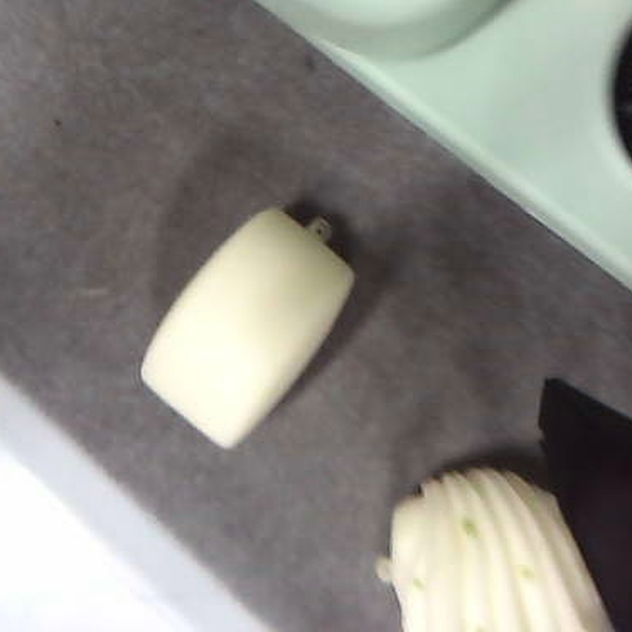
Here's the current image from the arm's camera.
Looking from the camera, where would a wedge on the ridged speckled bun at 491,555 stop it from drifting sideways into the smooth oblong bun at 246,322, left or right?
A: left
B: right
A
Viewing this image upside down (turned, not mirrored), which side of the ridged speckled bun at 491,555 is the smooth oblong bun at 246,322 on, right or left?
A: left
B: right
B
